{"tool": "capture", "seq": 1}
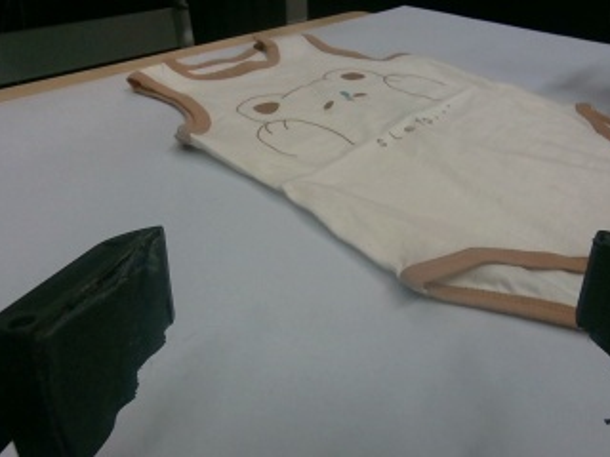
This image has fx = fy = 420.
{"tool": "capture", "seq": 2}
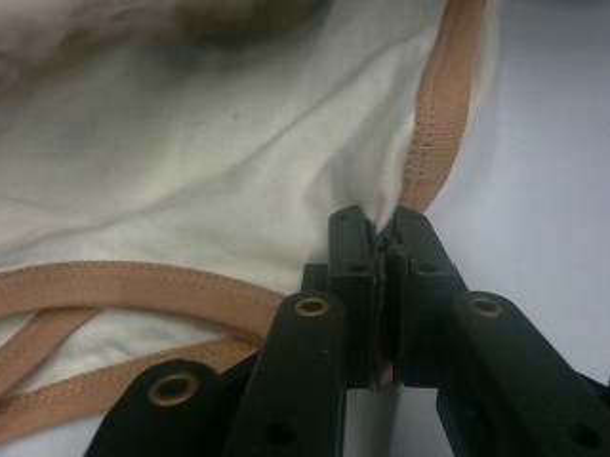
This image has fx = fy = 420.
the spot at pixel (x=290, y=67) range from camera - 131 millimetres.
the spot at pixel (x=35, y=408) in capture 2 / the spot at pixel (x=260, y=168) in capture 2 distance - 74 millimetres.
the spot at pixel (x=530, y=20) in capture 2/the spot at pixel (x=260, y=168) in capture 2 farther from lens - The spot at pixel (x=530, y=20) in capture 2.
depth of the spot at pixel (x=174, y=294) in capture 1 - 187 millimetres.
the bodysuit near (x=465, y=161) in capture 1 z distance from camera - 271 millimetres.
